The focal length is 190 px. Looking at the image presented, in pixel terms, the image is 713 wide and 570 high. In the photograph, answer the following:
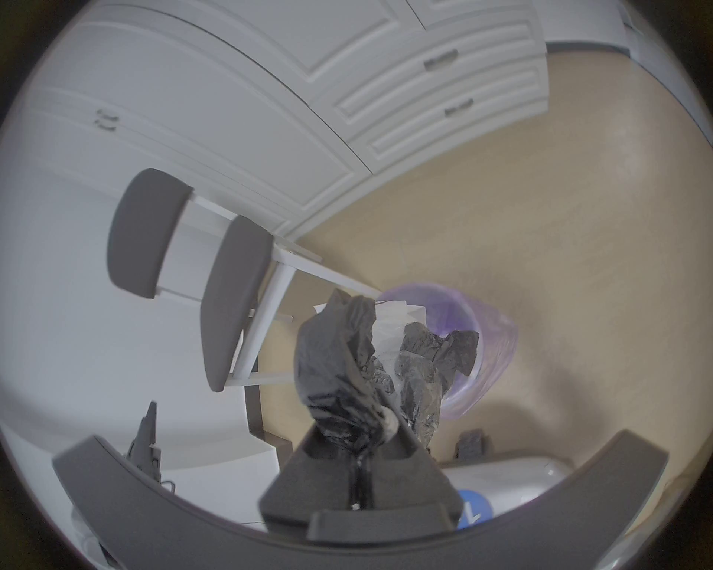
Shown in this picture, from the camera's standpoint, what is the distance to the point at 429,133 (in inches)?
21.71

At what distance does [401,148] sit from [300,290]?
76.8 cm

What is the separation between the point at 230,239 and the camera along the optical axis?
47.1 centimetres

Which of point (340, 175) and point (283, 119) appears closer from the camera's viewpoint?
point (283, 119)

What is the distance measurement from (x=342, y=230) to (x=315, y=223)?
19.6 cm

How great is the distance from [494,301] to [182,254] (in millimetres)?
1428

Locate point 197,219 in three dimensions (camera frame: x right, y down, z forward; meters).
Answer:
(-0.765, -0.315, 0.734)

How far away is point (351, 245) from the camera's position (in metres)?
0.801

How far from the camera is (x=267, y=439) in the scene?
0.767m

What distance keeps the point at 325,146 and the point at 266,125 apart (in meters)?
0.210

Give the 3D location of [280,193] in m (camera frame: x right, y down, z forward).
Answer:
(-0.321, -0.387, 0.736)

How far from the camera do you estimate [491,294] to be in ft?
1.472

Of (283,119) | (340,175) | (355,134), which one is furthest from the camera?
(340,175)

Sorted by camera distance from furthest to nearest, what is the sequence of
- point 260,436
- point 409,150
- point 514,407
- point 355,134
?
1. point 260,436
2. point 409,150
3. point 355,134
4. point 514,407

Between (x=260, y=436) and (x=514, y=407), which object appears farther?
(x=260, y=436)

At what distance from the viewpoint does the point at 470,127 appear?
20.52 inches

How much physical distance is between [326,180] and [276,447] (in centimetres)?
120.4

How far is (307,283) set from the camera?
91.9 cm

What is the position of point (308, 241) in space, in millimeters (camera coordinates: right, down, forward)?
(-257, -238, 1003)

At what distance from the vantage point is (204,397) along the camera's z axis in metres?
0.726

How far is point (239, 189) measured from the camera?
2.172 ft

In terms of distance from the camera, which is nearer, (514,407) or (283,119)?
(514,407)

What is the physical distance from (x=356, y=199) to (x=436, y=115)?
0.486m
